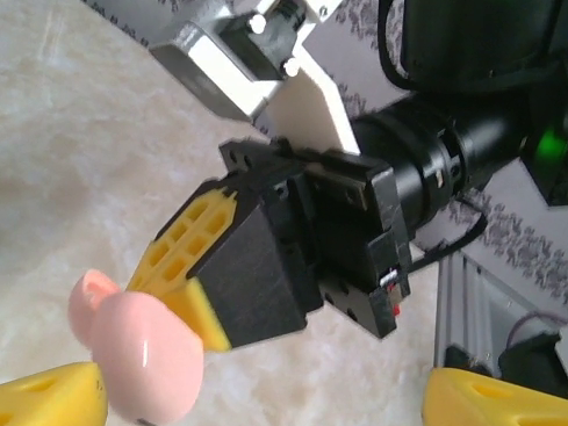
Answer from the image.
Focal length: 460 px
the surface at (110,14) depth (from camera) (cm): 72
spatial distance the surface at (162,209) to the surface at (447,387) (cm): 43
the surface at (447,387) z distance from camera (cm): 8
